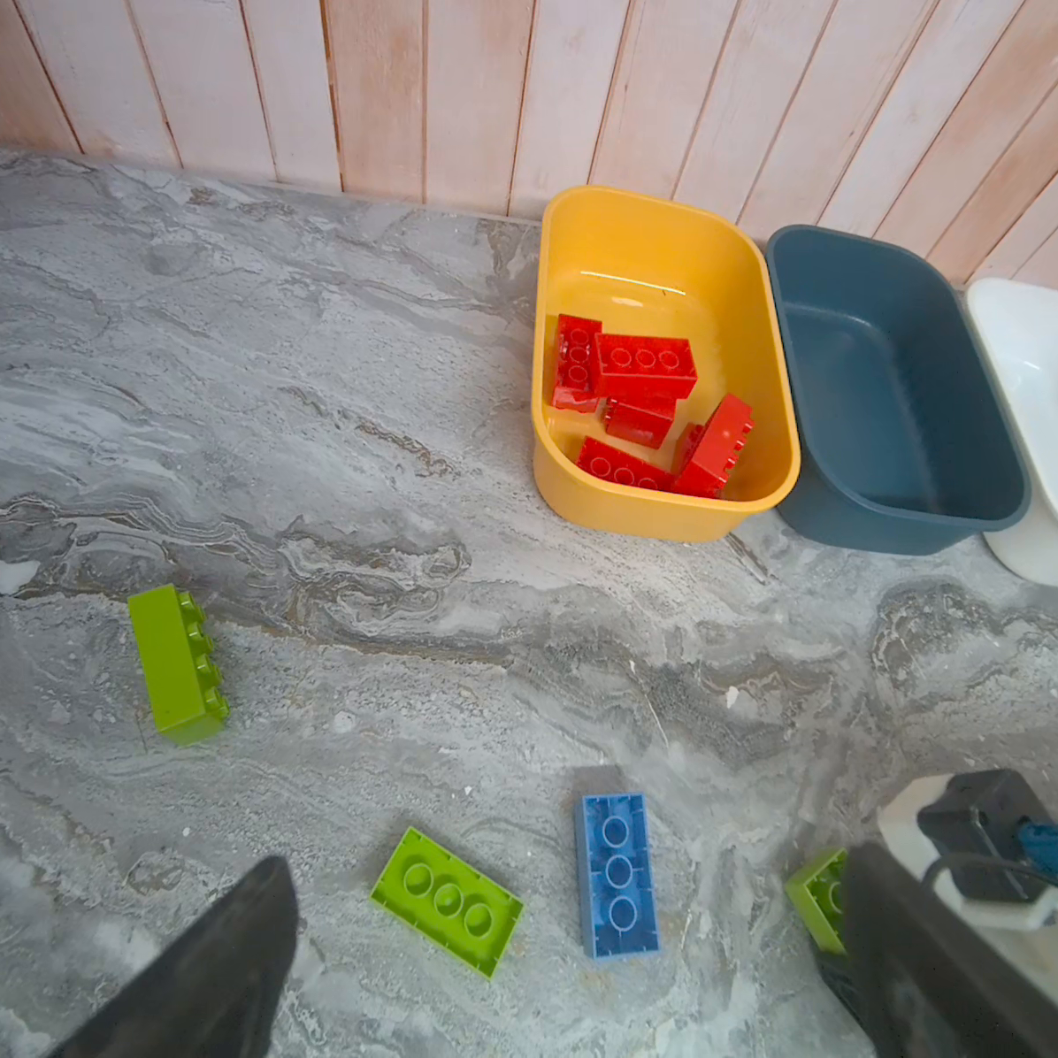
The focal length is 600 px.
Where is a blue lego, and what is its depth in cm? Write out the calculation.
Location: (618, 905)
Opposite edges: (579, 880), (651, 872)
Apparent size = sqrt((651 - 579)**2 + (880 - 872)**2) = 72 px
True size ~ 3.6 cm
Distance from the camera = focal length * true size / apparent size = 600 * 3.6 / 72 = 30.0 cm
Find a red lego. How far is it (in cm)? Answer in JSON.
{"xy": [707, 451], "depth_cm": 35.0}
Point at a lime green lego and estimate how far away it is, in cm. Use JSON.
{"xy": [182, 676], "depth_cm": 26.5}
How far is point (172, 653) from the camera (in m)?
0.268
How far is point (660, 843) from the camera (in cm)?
30.8
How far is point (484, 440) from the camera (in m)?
0.390
